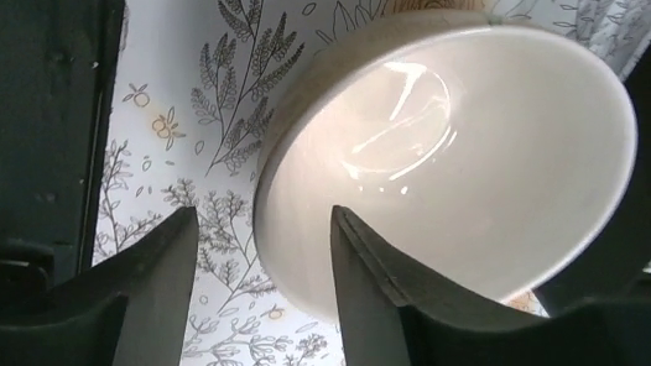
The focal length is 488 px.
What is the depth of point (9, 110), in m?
0.183
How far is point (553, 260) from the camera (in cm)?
16.9
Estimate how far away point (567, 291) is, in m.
0.192
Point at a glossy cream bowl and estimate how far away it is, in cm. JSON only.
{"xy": [453, 160], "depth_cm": 20.7}
